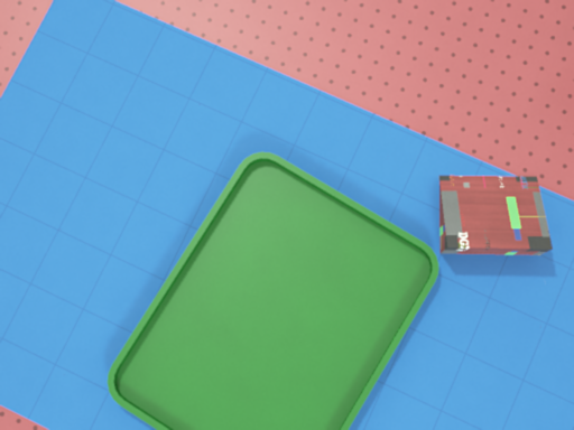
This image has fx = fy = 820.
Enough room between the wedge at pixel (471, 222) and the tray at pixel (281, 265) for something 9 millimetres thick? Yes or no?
No

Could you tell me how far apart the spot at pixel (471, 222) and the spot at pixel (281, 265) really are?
About 141 millimetres

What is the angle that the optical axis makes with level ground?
About 80 deg

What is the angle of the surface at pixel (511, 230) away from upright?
About 60 deg

